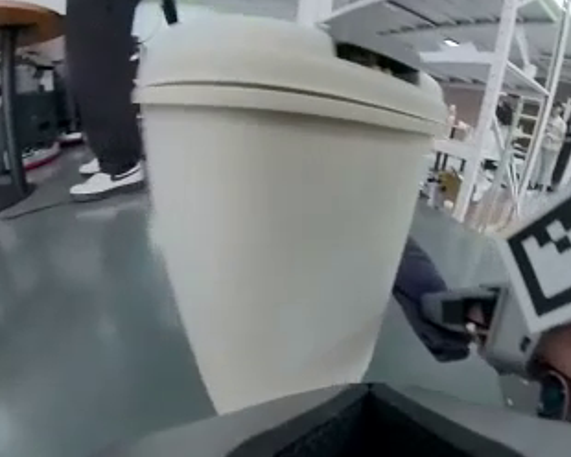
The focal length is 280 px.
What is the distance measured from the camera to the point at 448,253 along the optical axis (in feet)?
2.659

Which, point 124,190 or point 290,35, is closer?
point 290,35

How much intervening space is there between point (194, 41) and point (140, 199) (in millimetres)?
1111

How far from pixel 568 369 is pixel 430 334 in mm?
128

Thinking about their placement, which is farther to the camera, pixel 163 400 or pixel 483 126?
pixel 483 126

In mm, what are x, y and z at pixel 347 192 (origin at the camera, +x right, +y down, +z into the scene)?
(34, -21, 154)

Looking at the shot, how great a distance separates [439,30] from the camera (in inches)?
65.33

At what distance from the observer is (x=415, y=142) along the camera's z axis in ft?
0.536

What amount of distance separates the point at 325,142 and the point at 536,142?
1718 millimetres

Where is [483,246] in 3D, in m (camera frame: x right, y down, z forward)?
(0.749, 0.061, 0.884)

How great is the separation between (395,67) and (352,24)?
2.600 meters

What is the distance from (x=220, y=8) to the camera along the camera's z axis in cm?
457.4

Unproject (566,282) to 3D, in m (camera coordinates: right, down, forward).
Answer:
(0.131, 0.025, 0.087)

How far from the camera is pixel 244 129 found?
12.7cm

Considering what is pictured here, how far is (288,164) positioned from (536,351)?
0.550 ft

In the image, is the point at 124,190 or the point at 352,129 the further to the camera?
the point at 124,190

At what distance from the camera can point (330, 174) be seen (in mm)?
144

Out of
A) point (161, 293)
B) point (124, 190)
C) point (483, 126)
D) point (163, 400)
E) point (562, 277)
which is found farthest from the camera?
point (124, 190)

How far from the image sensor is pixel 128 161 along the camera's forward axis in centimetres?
128.3

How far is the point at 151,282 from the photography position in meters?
0.618

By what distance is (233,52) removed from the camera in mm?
110

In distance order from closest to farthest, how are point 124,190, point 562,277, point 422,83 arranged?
point 562,277 < point 422,83 < point 124,190

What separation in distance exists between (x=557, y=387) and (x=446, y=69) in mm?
1686
